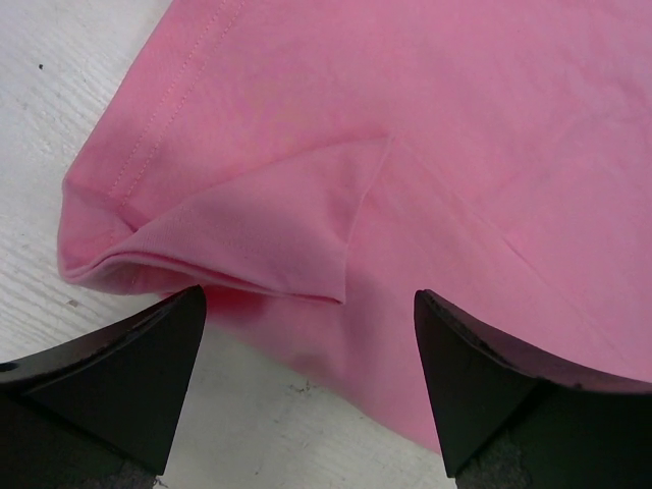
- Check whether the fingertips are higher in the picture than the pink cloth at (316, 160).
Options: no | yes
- no
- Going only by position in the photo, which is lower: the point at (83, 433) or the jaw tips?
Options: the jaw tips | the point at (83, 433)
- the point at (83, 433)
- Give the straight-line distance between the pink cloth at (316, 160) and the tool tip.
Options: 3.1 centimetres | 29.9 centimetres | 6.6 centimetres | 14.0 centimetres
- 6.6 centimetres
